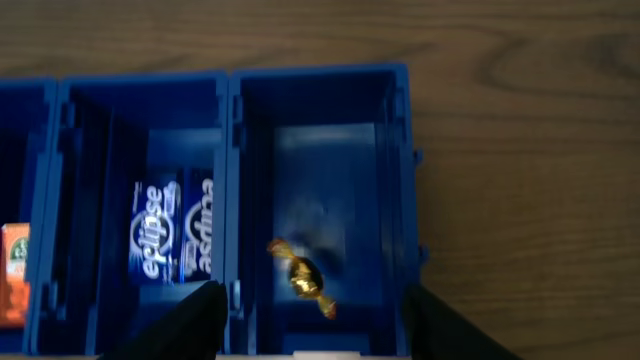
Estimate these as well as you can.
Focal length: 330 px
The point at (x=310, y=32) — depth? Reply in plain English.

I'd estimate 27.8 cm.

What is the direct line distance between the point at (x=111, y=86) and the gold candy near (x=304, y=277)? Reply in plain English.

Looks like 16.2 cm.

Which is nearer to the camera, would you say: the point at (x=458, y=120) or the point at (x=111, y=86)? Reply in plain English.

Looks like the point at (x=111, y=86).

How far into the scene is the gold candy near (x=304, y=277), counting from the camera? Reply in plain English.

About 20.1 cm from the camera.

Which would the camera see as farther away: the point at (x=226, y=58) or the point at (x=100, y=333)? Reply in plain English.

My answer is the point at (x=226, y=58).

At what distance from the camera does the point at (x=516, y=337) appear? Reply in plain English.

Its depth is about 23.4 cm.

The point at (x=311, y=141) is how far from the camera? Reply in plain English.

The camera is 25.7 cm from the point at (x=311, y=141).

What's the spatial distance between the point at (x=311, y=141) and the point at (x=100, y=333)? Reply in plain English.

That's roughly 18.9 cm.

